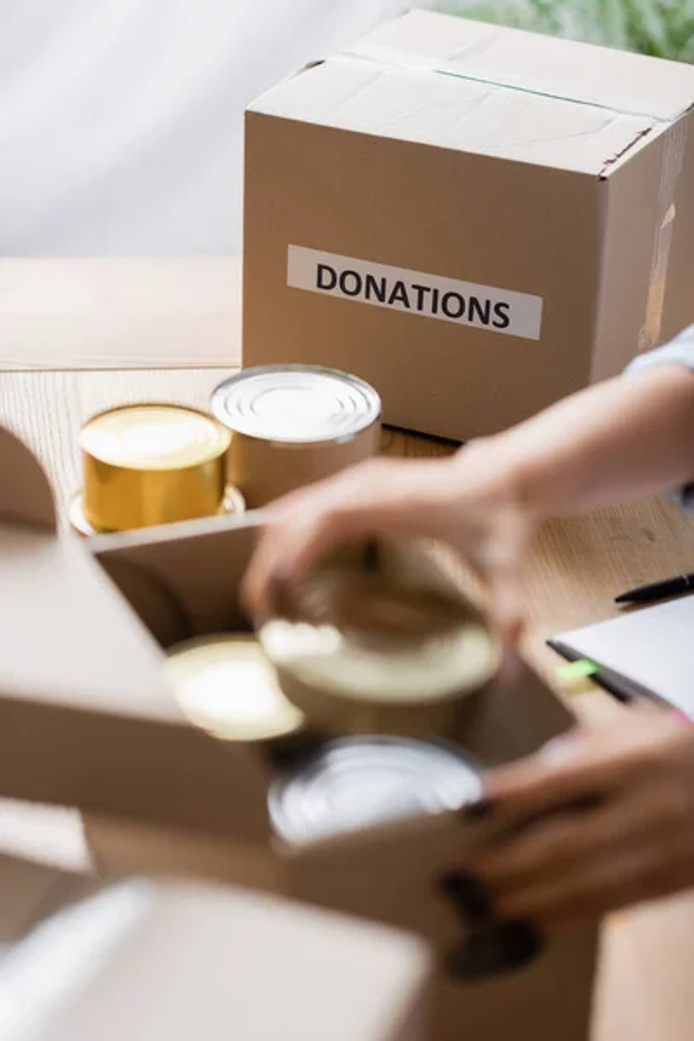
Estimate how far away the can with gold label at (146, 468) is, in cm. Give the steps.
Edges: (73, 502), (243, 502)
True span ≈ 9.7 cm
Apparent span = 243 − 73 = 170 px
Focal length ≈ 2470 px
Depth = focal length × true span / apparent span = 2470 × 9.7 / 170 = 140.9 cm
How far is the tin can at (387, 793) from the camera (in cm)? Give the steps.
Edges: (268, 815), (480, 771)
True span ≈ 10.0 cm
Apparent span = √((480 − 268)² + (815 − 771)²) = 217 px
Depth = focal length × true span / apparent span = 2470 × 10.0 / 217 = 113.8 cm
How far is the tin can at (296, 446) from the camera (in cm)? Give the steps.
Edges: (209, 409), (381, 409)
True span ≈ 10.2 cm
Apparent span = 381 − 209 = 172 px
Depth = focal length × true span / apparent span = 2470 × 10.2 / 172 = 146.5 cm
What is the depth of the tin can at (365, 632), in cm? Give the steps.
Edges: (259, 643), (499, 645)
True span ≈ 11.2 cm
Apparent span = √((499 − 259)² + (645 − 643)²) = 240 px
Depth = focal length × true span / apparent span = 2470 × 11.2 / 240 = 115.3 cm
